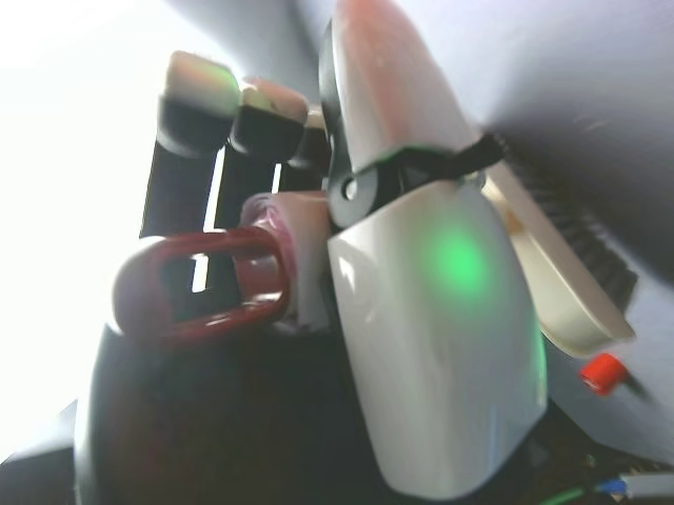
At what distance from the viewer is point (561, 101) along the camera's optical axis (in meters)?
0.17

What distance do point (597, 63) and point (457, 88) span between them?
96 mm

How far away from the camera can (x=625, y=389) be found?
358mm

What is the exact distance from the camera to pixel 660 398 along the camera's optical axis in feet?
1.01

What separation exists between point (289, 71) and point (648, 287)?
398 millimetres

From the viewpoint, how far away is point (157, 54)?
30.3cm

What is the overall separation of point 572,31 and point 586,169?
0.08m

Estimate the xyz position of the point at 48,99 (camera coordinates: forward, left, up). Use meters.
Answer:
(0.280, 0.258, 0.153)

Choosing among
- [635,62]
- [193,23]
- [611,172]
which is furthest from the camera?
[193,23]

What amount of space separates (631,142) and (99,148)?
1.411 feet

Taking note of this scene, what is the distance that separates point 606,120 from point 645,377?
28.3 centimetres

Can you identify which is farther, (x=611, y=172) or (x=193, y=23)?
(x=193, y=23)

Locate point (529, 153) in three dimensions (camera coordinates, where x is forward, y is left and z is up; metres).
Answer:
(0.215, -0.125, 0.077)

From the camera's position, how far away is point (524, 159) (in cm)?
22.0

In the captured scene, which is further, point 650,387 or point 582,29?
point 650,387

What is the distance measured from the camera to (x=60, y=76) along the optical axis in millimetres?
275

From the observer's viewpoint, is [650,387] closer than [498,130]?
No

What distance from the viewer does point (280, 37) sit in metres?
0.35

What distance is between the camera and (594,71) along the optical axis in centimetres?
14.2

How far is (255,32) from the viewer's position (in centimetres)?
33.3

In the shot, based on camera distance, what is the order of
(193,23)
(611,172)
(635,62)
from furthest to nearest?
(193,23) > (611,172) > (635,62)

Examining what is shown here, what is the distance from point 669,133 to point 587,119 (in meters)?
0.04

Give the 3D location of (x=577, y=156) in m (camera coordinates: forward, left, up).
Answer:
(0.185, -0.137, 0.066)
